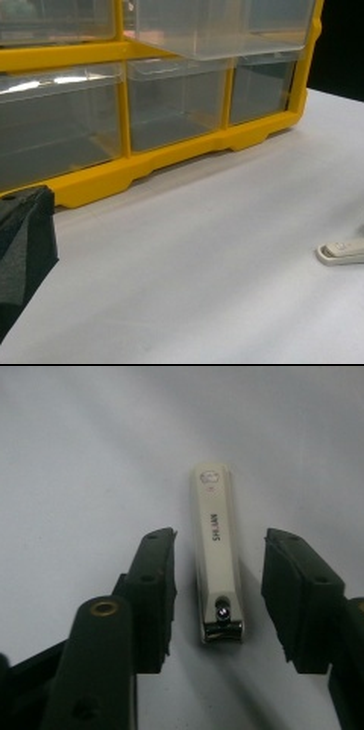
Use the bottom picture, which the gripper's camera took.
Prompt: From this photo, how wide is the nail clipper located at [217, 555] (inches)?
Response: 0.6 in

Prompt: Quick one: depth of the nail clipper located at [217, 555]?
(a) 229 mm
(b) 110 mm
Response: b

